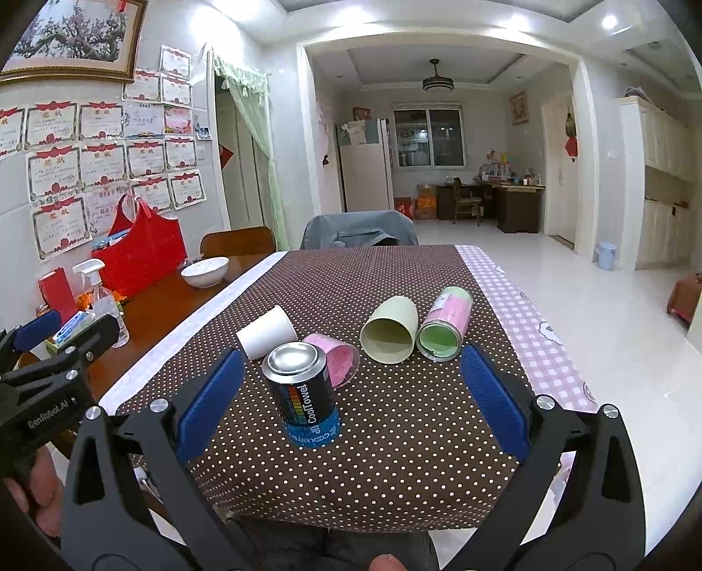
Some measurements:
the point at [448, 449] depth estimate: 0.23 meters
more distant of the point at [287, 228] / the point at [504, 398]: The point at [287, 228]
the point at [408, 108] depth estimate: 4.38 meters
the point at [578, 262] range from camera: 2.25 meters
deeper object, the point at [324, 341] vs the point at [321, 96]: The point at [321, 96]
